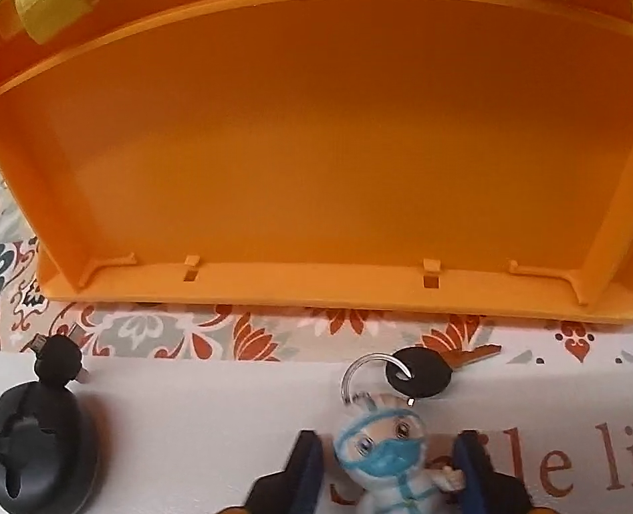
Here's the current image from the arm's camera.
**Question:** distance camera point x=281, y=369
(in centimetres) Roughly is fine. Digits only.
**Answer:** 15

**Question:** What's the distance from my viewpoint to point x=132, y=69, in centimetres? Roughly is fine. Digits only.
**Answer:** 10

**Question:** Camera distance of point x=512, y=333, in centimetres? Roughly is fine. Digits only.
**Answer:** 14

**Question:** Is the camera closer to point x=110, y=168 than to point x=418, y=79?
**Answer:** Nope

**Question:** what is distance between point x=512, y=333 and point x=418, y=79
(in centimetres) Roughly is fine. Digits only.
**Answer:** 10

